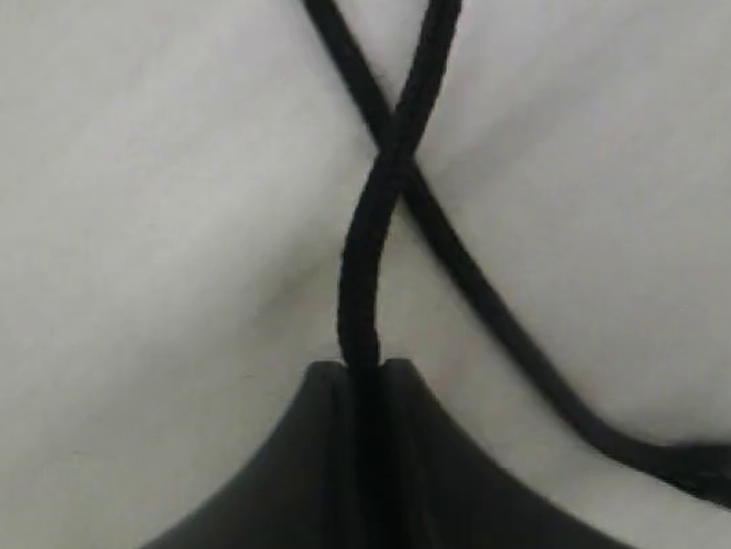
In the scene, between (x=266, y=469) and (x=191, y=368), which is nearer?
(x=266, y=469)

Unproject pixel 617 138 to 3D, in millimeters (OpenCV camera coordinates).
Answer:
(57, -31, 151)

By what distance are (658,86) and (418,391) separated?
0.306 feet

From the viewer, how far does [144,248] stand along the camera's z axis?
166 mm

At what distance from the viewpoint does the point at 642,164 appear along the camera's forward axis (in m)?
0.15

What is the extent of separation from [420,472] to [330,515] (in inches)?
0.55

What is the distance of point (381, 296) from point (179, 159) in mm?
59

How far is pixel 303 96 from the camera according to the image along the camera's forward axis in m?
0.15

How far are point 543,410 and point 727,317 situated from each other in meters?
0.05

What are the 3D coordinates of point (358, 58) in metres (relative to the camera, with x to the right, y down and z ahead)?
(-0.002, -0.048, 0.148)

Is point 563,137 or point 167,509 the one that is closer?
point 563,137

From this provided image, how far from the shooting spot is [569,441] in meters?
0.17

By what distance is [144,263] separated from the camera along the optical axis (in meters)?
0.17

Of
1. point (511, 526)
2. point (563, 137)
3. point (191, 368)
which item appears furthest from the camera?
point (191, 368)

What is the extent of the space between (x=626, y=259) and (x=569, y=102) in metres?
0.04

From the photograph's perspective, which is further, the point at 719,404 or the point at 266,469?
the point at 719,404

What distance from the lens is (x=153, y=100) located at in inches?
6.16

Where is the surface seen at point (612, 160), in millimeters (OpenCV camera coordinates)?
(56, -26, 152)

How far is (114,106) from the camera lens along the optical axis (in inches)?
6.20

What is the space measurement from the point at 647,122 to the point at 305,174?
7.8 centimetres

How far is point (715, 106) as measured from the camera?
0.486 ft

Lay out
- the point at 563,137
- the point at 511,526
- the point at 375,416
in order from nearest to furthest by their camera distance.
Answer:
the point at 511,526 → the point at 375,416 → the point at 563,137

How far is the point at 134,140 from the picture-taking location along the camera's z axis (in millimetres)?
159
